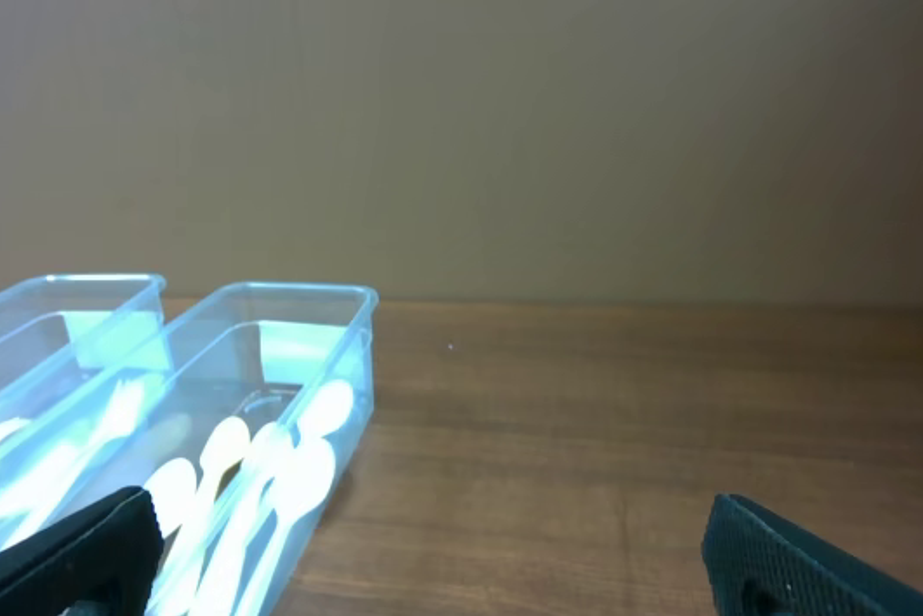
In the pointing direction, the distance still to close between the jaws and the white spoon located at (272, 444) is 140 mm.
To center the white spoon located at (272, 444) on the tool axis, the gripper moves 75 mm left and 94 mm down.
